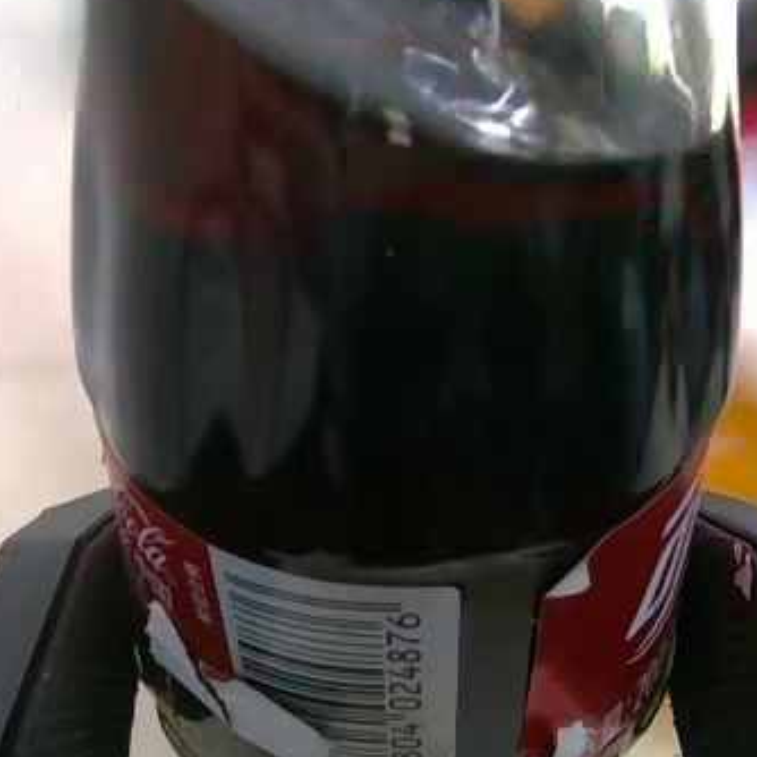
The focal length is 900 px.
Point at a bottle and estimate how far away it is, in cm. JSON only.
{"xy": [499, 465], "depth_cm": 5.5}
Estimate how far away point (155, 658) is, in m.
0.072
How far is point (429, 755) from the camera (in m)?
0.066
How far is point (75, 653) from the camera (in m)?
0.070
